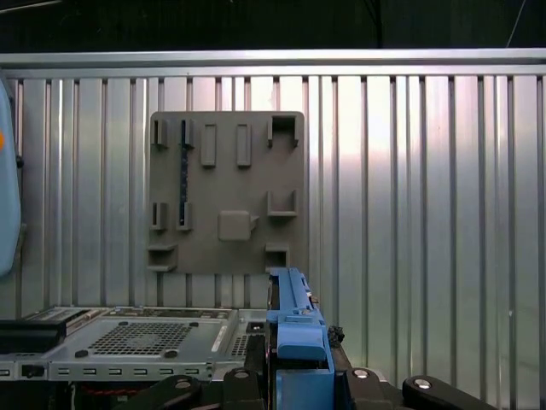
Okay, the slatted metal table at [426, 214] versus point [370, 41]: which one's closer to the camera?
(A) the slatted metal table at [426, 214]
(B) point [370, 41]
A
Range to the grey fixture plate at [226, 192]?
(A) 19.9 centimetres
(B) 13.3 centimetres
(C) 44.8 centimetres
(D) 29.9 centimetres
C
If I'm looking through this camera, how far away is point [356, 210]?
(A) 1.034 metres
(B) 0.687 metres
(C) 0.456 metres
C
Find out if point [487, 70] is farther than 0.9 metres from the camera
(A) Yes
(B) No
B
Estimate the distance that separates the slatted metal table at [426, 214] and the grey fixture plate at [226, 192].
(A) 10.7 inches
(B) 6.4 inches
A
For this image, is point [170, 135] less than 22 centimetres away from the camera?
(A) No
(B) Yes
A
